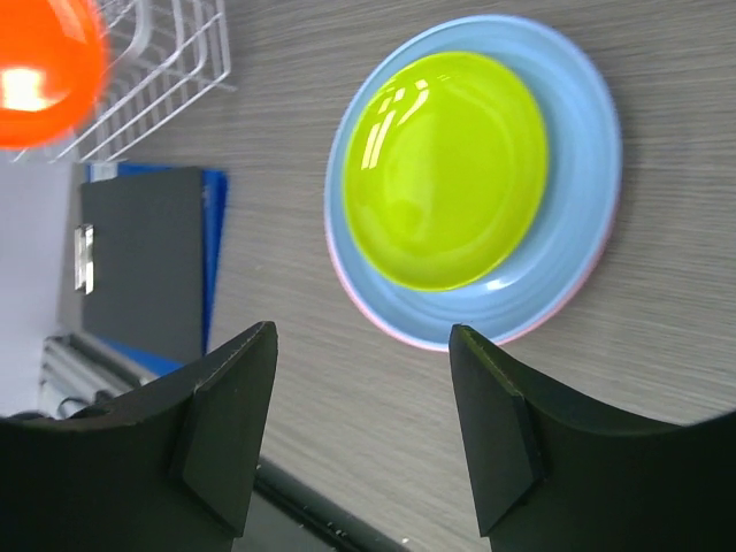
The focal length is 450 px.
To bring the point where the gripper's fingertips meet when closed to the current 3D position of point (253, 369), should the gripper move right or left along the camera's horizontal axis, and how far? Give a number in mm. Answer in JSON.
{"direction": "left", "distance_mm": 28}

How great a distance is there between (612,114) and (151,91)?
1.757 feet

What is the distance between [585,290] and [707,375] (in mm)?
71

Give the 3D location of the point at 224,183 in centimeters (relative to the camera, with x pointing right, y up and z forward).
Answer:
(-14.7, 9.4, 45.7)

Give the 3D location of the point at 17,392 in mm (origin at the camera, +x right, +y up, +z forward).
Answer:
(-573, -191, 725)

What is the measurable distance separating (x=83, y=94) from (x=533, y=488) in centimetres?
39.7

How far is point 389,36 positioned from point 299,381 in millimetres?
292

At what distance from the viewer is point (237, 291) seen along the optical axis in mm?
448

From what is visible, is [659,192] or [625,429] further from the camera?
[659,192]

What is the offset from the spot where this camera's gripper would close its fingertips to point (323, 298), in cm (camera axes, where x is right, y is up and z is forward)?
(-3.6, -0.1, 23.1)

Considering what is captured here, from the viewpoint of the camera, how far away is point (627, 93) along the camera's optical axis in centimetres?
24.8

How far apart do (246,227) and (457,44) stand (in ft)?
0.849

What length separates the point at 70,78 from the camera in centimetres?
33.3

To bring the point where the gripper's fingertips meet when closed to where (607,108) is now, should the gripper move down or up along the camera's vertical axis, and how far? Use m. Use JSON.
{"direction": "up", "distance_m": 0.098}

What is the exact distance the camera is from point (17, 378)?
72.1cm

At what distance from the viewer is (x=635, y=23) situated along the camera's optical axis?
0.246 metres

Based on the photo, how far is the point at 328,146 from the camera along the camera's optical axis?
1.245 ft

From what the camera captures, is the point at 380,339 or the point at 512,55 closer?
the point at 512,55

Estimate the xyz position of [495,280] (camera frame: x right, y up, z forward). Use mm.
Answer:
(78, -3, 280)

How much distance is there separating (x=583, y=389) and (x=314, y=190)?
10.07 inches

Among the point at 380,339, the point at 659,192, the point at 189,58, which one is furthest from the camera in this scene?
the point at 189,58

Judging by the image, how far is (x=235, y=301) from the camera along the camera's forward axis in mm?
450

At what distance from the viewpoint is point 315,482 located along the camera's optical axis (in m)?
0.384

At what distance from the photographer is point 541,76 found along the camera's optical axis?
25.1 centimetres

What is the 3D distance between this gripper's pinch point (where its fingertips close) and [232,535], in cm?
6.9

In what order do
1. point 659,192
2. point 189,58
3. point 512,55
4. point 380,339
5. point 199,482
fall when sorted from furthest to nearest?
1. point 189,58
2. point 380,339
3. point 512,55
4. point 659,192
5. point 199,482
